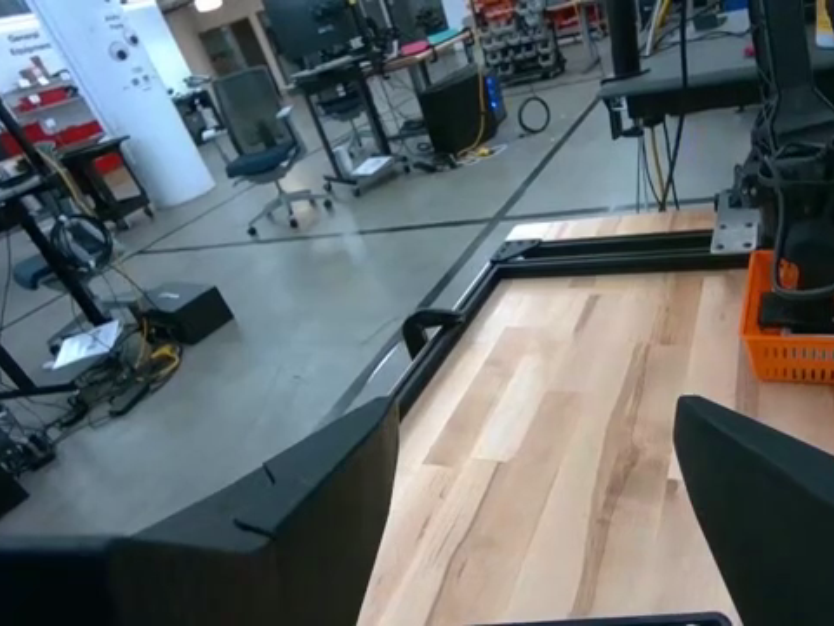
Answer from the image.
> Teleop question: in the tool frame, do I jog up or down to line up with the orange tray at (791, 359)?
down
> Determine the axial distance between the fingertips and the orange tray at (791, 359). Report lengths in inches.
13.0 in
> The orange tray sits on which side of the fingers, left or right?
right
